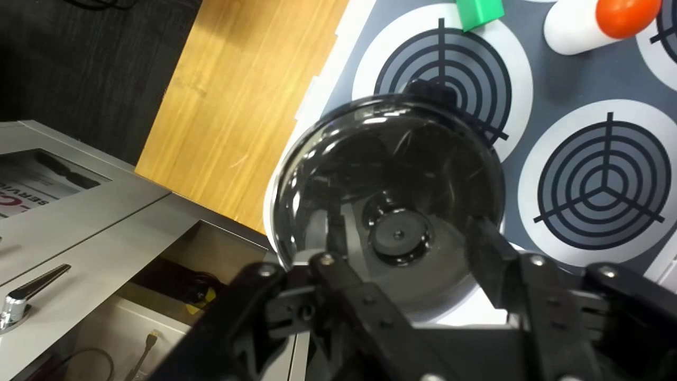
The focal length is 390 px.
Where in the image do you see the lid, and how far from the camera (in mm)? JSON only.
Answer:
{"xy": [391, 143], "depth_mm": 176}

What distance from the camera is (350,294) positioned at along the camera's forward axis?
0.323 ft

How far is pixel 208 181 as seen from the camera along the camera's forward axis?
2.692ft

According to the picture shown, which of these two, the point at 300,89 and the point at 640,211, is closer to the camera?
the point at 640,211

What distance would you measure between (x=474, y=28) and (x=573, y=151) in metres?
0.106

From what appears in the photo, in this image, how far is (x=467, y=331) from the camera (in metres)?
0.095

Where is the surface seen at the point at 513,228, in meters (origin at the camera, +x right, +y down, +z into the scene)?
(0.125, 0.026, 0.277)

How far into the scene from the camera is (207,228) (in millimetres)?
1033

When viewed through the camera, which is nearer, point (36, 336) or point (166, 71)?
point (36, 336)

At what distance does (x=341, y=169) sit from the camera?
17.9 cm

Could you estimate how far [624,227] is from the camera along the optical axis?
0.270 m

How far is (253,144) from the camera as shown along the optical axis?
80.1 cm

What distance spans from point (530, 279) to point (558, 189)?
0.184m

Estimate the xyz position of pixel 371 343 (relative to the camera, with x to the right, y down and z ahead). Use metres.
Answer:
(0.007, 0.032, 0.082)

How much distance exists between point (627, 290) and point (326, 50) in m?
0.723

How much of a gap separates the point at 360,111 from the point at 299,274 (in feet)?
0.284

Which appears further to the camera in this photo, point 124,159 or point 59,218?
point 124,159

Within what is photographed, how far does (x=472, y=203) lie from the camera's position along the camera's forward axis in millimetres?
183
